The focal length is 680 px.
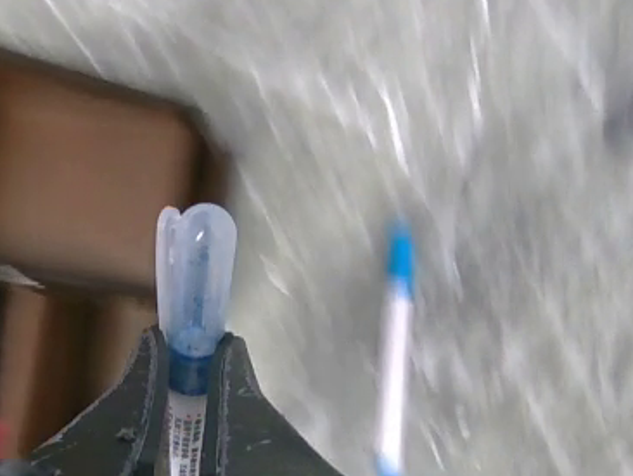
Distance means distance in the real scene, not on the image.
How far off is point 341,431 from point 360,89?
0.590 feet

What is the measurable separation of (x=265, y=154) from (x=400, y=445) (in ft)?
0.539

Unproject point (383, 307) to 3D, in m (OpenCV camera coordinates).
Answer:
(0.033, 0.036, 0.354)

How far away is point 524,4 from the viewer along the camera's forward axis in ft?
1.262

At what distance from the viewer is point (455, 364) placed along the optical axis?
0.351 meters

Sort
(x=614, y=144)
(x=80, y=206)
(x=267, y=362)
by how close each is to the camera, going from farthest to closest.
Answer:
(x=614, y=144)
(x=267, y=362)
(x=80, y=206)

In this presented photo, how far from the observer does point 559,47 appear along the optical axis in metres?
0.382

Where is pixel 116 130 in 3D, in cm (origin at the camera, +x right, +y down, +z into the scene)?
(-8.2, -4.4, 27.1)

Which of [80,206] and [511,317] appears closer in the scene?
[80,206]

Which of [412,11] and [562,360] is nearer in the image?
[562,360]

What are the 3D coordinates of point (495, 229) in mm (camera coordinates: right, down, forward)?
(91, -4, 364)

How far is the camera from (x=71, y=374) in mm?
283

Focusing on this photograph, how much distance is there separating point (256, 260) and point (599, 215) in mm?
177

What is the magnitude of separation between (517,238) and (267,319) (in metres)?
0.136

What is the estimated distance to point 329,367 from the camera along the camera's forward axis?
0.347m

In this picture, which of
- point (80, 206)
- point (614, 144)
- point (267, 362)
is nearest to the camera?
point (80, 206)

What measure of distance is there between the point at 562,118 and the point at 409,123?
8.0cm

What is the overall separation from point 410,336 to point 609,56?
18.3cm

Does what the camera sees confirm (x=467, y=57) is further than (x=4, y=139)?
Yes

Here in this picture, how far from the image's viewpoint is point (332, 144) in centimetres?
36.6

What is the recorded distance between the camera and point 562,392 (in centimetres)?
35.2

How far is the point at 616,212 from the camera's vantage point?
14.51 inches

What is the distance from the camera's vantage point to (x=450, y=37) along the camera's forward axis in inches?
14.94
